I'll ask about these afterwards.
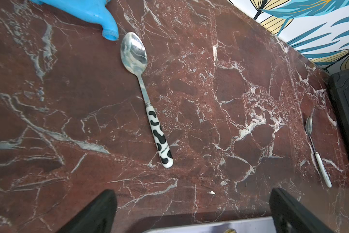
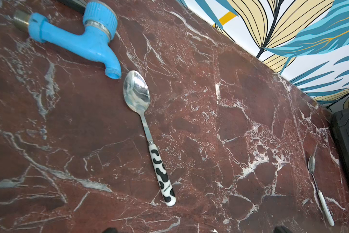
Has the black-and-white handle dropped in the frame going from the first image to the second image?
Yes
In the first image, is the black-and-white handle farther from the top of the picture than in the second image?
No
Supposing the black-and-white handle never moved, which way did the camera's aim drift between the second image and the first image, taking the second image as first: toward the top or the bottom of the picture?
The bottom
